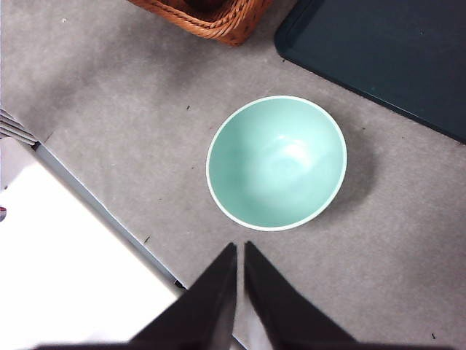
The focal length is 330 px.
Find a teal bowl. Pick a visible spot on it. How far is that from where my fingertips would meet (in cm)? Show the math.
Where the fingertips would meet: at (241, 252), depth ≈ 12.3 cm
Teal bowl: at (277, 162), depth ≈ 33.2 cm
Ahead = object depth − fingertip depth = 33.2 − 12.3 = 20.9 cm
Right of the fingertips ≈ 3.9 cm
Down from the fingertips ≈ -4.1 cm
Distance = √(ahead² + right² + down²) = √(20.9² + 3.9² + (-4.1)²) = 21.7 cm
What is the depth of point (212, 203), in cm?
34.5
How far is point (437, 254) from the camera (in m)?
0.27
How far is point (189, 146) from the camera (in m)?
0.37
